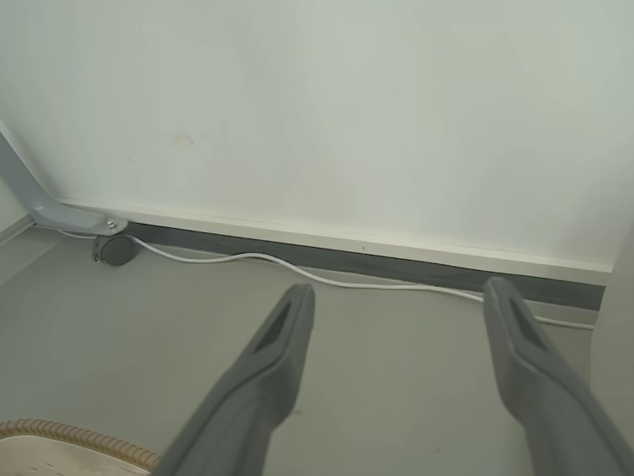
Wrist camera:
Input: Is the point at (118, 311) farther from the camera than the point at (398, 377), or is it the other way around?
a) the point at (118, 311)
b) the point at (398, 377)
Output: a
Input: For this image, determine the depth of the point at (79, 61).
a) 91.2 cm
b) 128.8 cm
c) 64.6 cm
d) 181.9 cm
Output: c
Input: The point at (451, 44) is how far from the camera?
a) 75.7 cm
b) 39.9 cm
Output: b
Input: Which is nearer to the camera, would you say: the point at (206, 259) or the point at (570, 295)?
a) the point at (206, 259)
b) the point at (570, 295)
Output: b
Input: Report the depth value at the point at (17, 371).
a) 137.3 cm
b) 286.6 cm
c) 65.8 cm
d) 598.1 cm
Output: c
